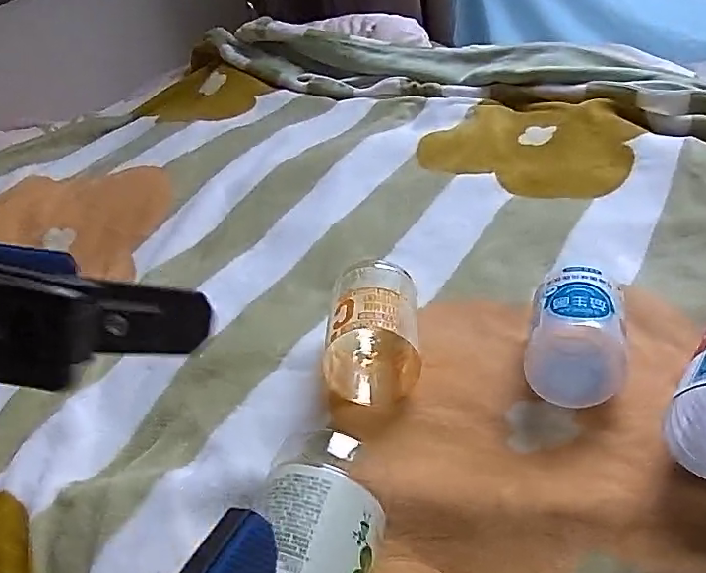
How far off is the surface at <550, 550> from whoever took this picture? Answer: 25.3 cm
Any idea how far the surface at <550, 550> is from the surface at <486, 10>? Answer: 118.8 cm
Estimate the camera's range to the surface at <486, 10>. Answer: 118.2 cm
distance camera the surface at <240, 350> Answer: 44.0 cm
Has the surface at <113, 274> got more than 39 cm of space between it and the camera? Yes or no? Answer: Yes
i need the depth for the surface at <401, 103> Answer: 78.1 cm
